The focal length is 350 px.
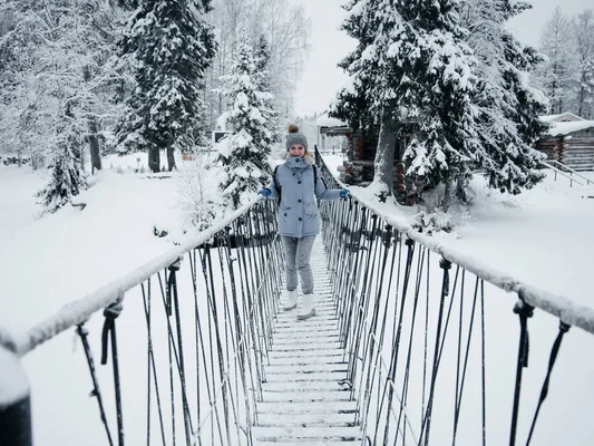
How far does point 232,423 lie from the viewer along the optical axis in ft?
10.8

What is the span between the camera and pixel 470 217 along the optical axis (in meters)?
12.8

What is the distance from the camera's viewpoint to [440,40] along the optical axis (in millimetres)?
9431

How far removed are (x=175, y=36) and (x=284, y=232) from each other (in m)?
15.9

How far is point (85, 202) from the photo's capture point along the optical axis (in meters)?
14.3

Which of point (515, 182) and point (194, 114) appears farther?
point (194, 114)

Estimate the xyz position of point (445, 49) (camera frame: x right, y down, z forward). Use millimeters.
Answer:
(3836, -4488, 9094)

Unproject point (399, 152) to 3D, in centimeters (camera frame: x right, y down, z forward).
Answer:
(402, -277, 1374)

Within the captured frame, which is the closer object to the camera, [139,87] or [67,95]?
[67,95]

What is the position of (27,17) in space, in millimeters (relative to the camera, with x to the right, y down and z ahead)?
(-10824, -8248, 13786)

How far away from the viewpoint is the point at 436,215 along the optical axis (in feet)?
33.3

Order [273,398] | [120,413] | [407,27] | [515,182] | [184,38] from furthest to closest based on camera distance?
[184,38] → [515,182] → [407,27] → [273,398] → [120,413]

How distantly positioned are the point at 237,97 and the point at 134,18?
9.99 m

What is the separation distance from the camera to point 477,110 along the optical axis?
34.3 feet

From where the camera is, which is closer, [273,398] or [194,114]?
[273,398]

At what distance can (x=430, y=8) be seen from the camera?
31.2 feet

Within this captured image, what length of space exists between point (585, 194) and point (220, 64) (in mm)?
26105

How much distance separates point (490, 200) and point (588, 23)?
144 feet

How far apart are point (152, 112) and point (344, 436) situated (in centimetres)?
1684

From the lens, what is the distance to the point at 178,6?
15.8m

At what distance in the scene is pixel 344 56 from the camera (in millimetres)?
12181

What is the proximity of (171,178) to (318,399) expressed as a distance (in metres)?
15.3

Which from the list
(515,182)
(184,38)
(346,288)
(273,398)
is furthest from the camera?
(184,38)
